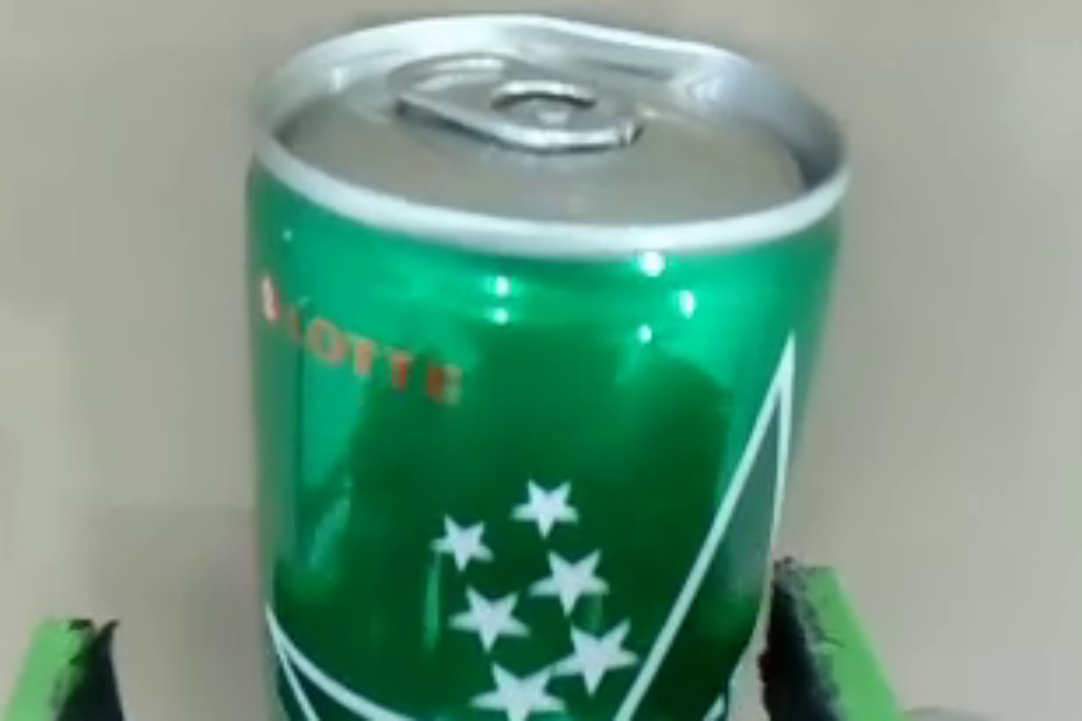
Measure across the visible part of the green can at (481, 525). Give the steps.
True size: about 4.9 cm
Opposite edges: (257, 525), (775, 525)
Size in pixels = 775 - 257 = 518 px
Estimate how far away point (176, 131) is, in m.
0.14
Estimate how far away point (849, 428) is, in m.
0.15
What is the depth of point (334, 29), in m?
0.13
